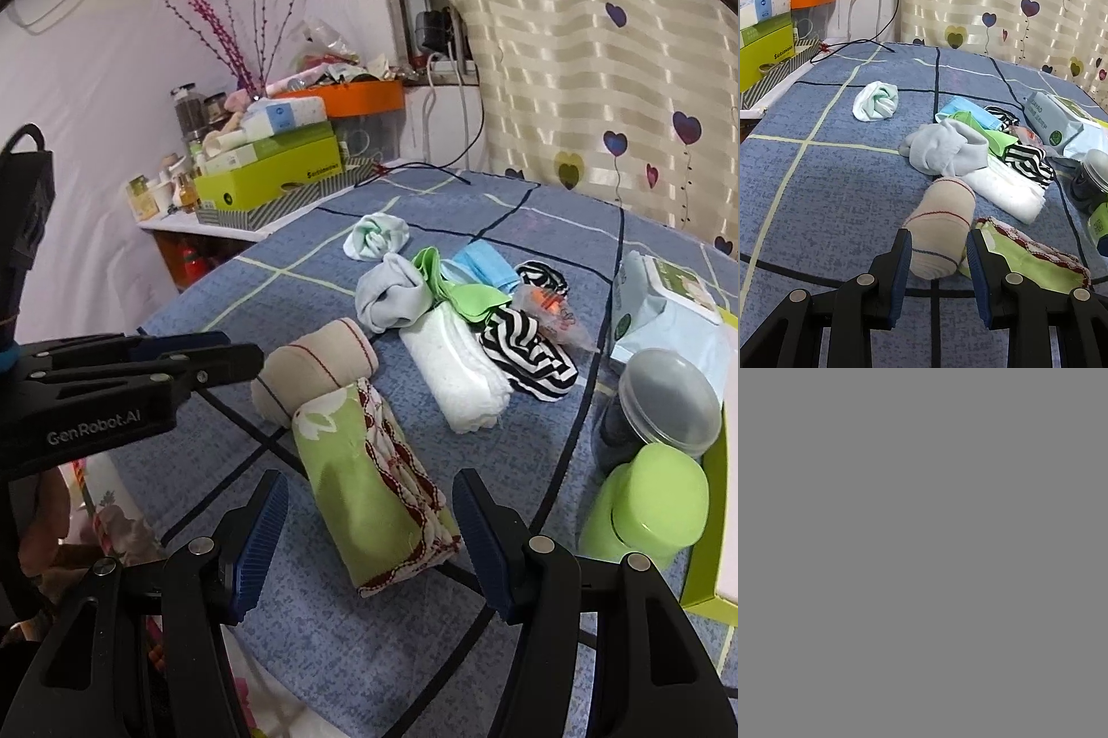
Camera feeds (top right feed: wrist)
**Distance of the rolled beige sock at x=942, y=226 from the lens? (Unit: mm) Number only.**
163

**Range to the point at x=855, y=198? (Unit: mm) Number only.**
218

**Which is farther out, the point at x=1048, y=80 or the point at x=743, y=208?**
point at x=1048, y=80

